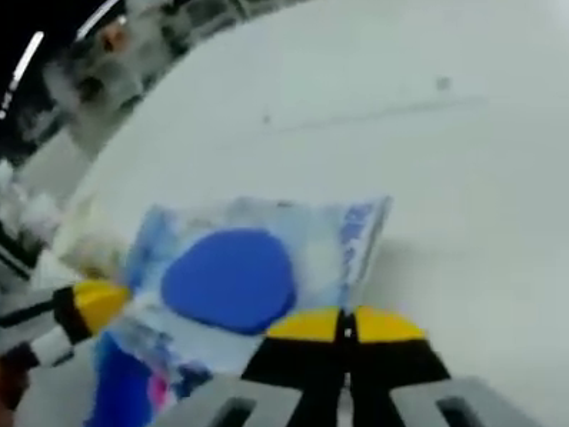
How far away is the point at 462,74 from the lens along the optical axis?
0.242m

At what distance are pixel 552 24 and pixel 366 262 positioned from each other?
414 mm

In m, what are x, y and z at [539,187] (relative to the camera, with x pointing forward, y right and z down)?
(0.147, 0.164, -0.012)

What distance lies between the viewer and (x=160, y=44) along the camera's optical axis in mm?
2666

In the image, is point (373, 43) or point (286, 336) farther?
point (373, 43)

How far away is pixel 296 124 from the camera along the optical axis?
308 mm

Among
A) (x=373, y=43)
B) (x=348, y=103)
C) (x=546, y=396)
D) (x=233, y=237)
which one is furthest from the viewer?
(x=373, y=43)

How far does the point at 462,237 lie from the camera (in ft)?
0.526

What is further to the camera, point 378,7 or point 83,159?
point 83,159

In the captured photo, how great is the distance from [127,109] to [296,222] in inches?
124.62

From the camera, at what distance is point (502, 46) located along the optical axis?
0.788 feet

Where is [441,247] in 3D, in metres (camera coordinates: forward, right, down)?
(0.165, 0.092, 0.023)

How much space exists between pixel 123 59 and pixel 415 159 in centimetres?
298.1

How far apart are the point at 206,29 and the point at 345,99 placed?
8.830ft

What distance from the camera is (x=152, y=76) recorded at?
2.588 meters

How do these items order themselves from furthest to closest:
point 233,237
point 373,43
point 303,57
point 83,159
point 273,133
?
point 83,159 > point 303,57 > point 373,43 > point 273,133 > point 233,237

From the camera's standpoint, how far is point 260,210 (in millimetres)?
205

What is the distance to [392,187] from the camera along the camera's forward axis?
207 millimetres

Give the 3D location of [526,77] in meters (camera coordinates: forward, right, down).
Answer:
(0.199, 0.227, -0.125)

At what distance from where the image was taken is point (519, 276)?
129 millimetres

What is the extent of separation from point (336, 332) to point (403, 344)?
2.3 centimetres

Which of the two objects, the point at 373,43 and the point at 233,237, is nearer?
the point at 233,237

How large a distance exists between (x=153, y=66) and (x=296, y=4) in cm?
250.8
